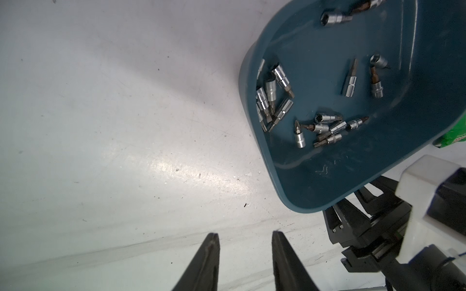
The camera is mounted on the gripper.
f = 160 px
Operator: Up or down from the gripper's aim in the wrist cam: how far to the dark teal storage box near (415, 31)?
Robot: up: 113 mm
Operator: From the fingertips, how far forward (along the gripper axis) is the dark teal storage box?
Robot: 163 mm
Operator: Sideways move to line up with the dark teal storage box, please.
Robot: right: 209 mm
